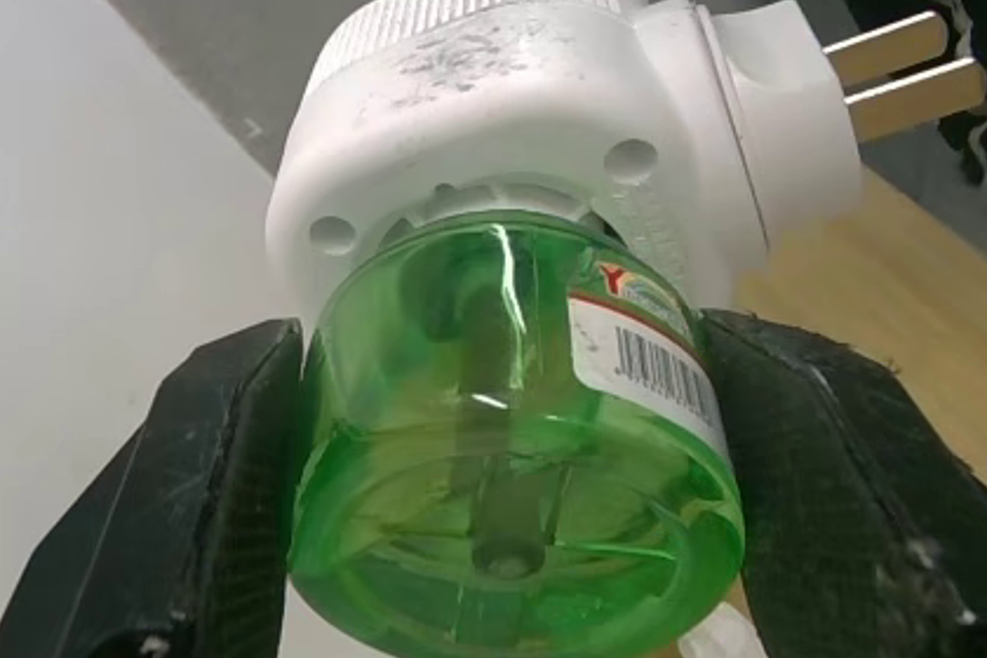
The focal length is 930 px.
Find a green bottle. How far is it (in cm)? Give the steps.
Location: (515, 504)
Edges: (301, 442), (722, 442)
Size in the image = 722 - 301 = 421 px
Actual size ≈ 3.7 cm
Depth = focal length × actual size / size in the image = 930 × 3.7 / 421 = 8.2 cm
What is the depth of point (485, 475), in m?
0.078
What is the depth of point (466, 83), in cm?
9.4
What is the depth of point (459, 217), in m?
0.093
